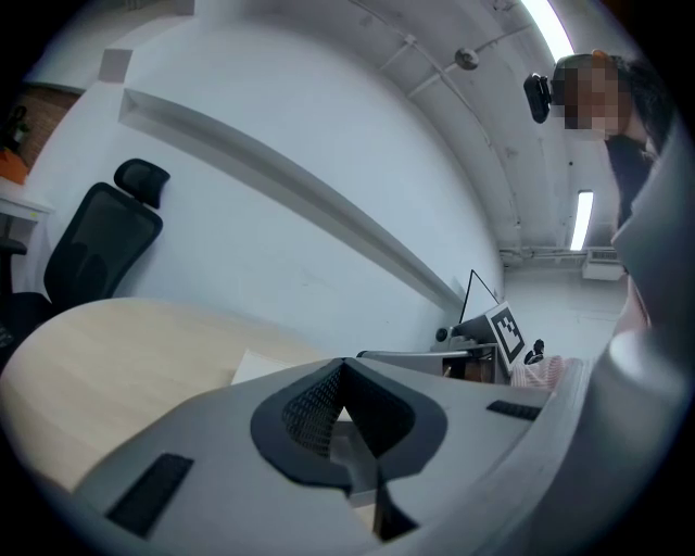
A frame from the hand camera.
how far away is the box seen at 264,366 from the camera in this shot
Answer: 26.2 cm
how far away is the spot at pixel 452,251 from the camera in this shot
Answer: 136.4 cm
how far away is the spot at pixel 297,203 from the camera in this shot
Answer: 81.3 cm
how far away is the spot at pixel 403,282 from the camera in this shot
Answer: 123.0 cm
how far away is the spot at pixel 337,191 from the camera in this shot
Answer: 76.3 cm
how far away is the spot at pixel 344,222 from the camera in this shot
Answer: 95.3 cm
